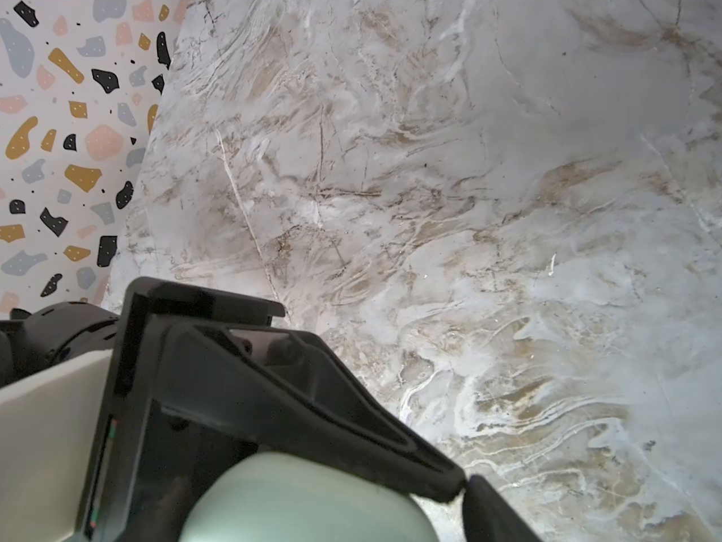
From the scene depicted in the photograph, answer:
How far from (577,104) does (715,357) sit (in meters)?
0.217

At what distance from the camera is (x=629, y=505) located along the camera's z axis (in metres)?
0.307

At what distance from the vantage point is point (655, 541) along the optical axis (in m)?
0.299

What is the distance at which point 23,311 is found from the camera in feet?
1.882

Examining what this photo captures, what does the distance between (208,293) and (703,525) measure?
0.374m

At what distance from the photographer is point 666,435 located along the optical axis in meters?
0.305

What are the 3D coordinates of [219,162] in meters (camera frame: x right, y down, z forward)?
(-0.206, -0.146, 0.535)

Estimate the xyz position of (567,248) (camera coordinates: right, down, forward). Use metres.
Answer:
(0.177, -0.018, 0.349)

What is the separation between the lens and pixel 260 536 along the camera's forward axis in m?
0.074

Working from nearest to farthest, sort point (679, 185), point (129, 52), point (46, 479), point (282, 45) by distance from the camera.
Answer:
point (46, 479)
point (679, 185)
point (282, 45)
point (129, 52)

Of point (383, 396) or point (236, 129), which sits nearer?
point (383, 396)

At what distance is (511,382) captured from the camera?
1.149ft

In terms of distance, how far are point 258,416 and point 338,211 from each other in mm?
366

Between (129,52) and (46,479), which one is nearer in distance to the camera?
(46,479)

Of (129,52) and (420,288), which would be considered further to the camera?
(129,52)

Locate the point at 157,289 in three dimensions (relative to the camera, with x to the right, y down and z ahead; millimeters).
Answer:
(-62, 5, 111)

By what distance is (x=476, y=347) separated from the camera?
366 mm

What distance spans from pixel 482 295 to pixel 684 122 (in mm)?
197

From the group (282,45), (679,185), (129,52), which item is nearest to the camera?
(679,185)

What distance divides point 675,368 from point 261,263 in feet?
1.353

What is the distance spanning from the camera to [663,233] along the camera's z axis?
1.062ft

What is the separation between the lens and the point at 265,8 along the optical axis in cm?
53.7

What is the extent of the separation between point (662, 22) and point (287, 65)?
1.277 ft
